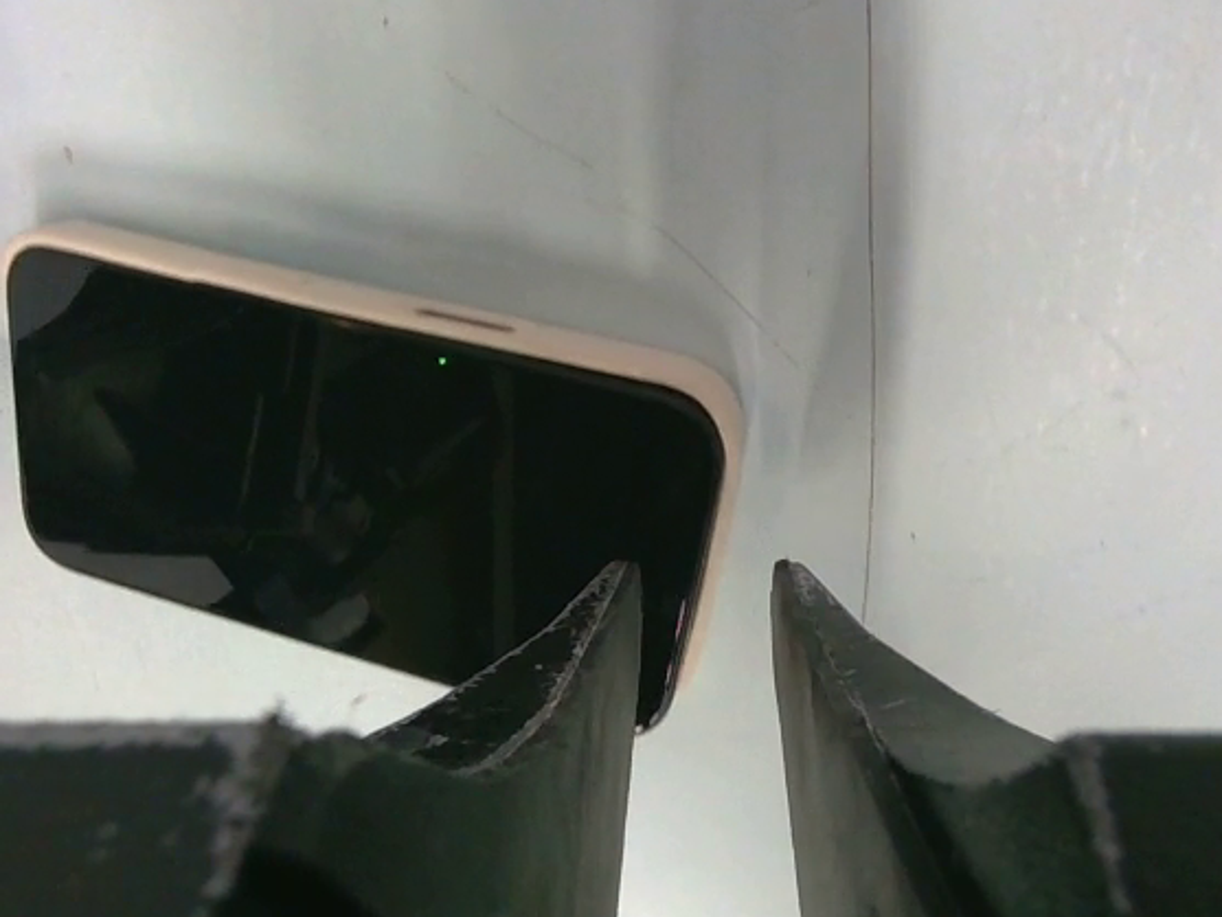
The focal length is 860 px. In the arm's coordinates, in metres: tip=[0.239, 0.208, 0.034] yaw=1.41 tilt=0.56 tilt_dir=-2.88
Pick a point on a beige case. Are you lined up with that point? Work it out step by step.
Beige case: at (154, 255)
Spot straight below the gripper: (707, 539)
Offset right in the image ≈ -0.111 m
Offset up in the image ≈ 0.047 m
Image right, in the arm's axes = (cos(yaw), sin(yaw)) = (cos(1.41), sin(1.41)) = (0.160, 0.987)
Image up, in the arm's axes = (-sin(yaw), cos(yaw)) = (-0.987, 0.160)
Move = offset right · image right + offset up · image up = -0.111 · (0.160, 0.987) + 0.047 · (-0.987, 0.160) = (-0.064, -0.102) m
New position = tip + move = (0.239, 0.208) + (-0.064, -0.102) = (0.175, 0.106) m
Distance to move = √((-0.064)² + (-0.102)²) = 0.120 m
Lined up (within 0.02 m)? 0.120 ≥ 0.02, so no
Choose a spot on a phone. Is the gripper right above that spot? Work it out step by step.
Phone: at (387, 479)
Spot straight below the gripper: (707, 539)
Offset right in the image ≈ -0.064 m
Offset up in the image ≈ 0.007 m
Image right, in the arm's axes = (cos(yaw), sin(yaw)) = (cos(1.41), sin(1.41)) = (0.160, 0.987)
Image up, in the arm's axes = (-sin(yaw), cos(yaw)) = (-0.987, 0.160)
Move = offset right · image right + offset up · image up = -0.064 · (0.160, 0.987) + 0.007 · (-0.987, 0.160) = (-0.017, -0.062) m
New position = tip + move = (0.239, 0.208) + (-0.017, -0.062) = (0.222, 0.146) m
Distance to move = √((-0.017)² + (-0.062)²) = 0.064 m
Lined up (within 0.02 m)? 0.064 ≥ 0.02, so no
